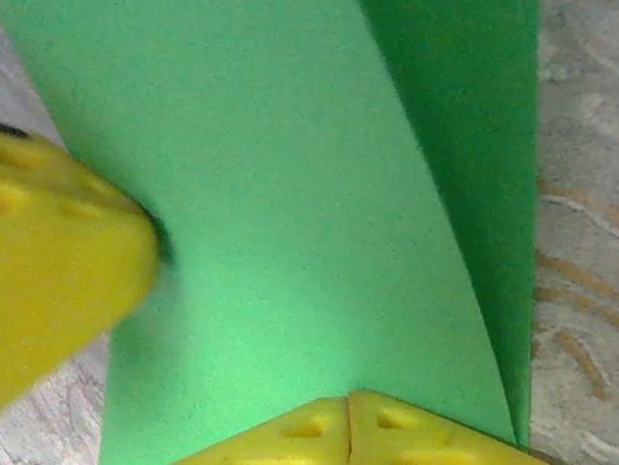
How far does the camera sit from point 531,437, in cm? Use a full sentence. Point 531,437 appears at a camera distance of 7 cm.
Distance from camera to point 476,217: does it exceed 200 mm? no
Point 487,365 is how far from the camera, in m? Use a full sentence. Point 487,365 has a depth from the camera of 0.07 m.
